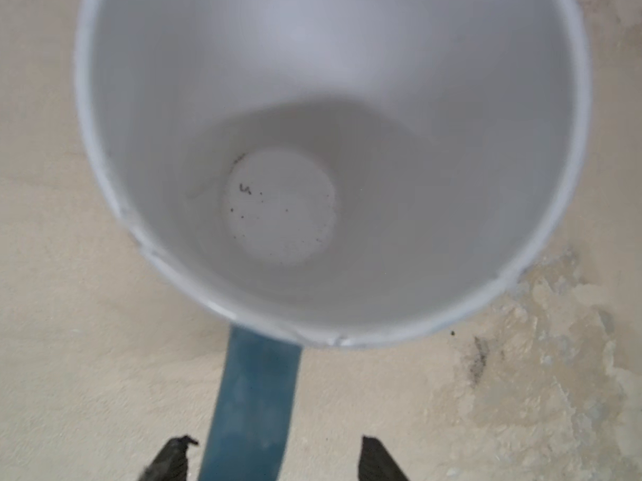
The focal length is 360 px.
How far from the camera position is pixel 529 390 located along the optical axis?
0.175 metres

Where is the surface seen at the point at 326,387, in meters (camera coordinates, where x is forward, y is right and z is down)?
(0.153, 0.002, 0.060)

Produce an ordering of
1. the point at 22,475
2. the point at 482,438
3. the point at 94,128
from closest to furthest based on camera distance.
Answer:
the point at 94,128 < the point at 22,475 < the point at 482,438

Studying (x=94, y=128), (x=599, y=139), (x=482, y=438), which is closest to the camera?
(x=94, y=128)

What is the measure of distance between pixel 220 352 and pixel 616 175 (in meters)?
0.209

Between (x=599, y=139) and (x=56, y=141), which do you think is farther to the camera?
(x=599, y=139)

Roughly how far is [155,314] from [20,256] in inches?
2.35

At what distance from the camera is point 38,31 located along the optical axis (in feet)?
0.475

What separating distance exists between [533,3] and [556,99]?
1.6cm

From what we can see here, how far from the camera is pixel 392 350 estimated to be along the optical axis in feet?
0.533

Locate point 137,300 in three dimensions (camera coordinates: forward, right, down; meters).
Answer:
(0.140, -0.078, 0.024)

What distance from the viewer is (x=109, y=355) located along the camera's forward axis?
0.135 m

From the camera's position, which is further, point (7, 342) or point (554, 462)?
point (554, 462)

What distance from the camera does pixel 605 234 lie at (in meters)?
0.194

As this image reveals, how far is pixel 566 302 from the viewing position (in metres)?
0.185

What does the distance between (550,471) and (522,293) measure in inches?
3.00

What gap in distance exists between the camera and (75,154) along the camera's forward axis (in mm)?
142

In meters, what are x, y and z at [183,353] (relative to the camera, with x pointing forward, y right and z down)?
(0.142, -0.058, 0.045)

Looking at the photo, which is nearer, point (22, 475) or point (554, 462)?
point (22, 475)

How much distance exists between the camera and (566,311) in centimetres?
18.4

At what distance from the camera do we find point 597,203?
7.70 inches

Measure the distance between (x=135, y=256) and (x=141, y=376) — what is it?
0.047m

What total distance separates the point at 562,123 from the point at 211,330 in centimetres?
12.9
